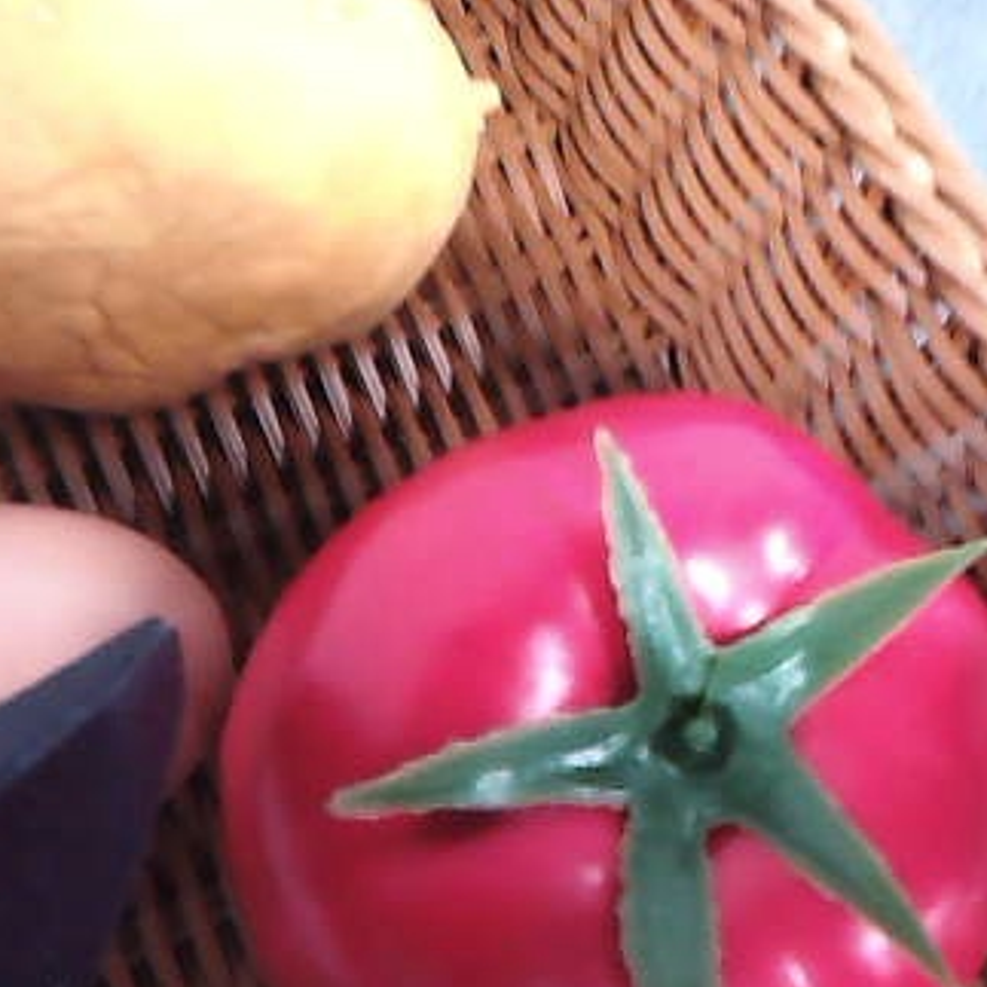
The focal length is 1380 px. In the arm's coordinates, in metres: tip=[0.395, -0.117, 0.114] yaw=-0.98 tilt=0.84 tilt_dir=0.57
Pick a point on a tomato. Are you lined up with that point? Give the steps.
Tomato: pixel (634, 728)
Where the gripper would land if lowered straight down: (680, 667)
Gap right in the image ≈ -0.004 m
Gap up in the image ≈ -0.006 m
Image right, in the arm's axes = (cos(yaw), sin(yaw)) = (cos(-0.98), sin(-0.98)) = (0.557, -0.830)
Image up, in the arm's axes = (-sin(yaw), cos(yaw)) = (0.830, 0.557)
Move = gap right × image right + gap up × image up = -0.004 × (0.557, -0.830) + (-0.006) × (0.830, 0.557) = (-0.007, 0.000) m
New position = tip + move = (0.395, -0.117) + (-0.007, 0.000) = (0.388, -0.117) m
Distance to move = √((-0.007)² + 0.000²) = 0.007 m
Lined up (within 0.02 m)? 0.007 < 0.02, so yes
